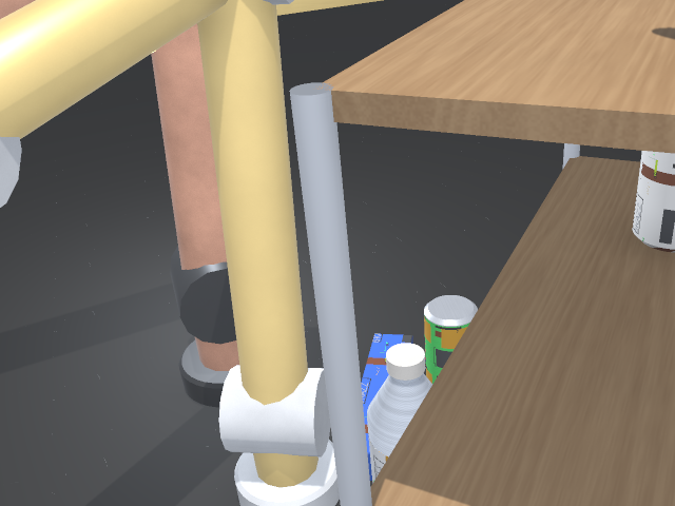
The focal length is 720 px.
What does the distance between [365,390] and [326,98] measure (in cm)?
53.6

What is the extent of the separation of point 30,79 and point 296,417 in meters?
0.340

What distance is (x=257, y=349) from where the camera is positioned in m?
0.593

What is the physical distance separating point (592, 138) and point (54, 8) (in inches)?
12.63

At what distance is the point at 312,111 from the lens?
0.857ft

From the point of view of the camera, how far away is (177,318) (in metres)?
0.980

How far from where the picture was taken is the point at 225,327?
0.767m

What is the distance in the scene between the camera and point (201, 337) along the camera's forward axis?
76.4 cm

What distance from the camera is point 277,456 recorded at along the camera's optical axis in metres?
0.635

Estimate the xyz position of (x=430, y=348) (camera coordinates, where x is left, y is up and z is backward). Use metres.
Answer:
(-0.093, -0.095, -0.712)

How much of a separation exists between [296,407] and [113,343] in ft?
1.389

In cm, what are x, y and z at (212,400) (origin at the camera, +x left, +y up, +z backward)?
(13.8, -16.3, -80.3)

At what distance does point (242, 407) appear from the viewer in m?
0.615

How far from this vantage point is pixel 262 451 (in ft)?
2.064

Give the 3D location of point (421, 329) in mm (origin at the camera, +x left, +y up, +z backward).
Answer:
(-106, -97, -907)

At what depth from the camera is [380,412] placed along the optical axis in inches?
22.12

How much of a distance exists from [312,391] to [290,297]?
86 mm

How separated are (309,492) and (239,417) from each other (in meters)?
0.099
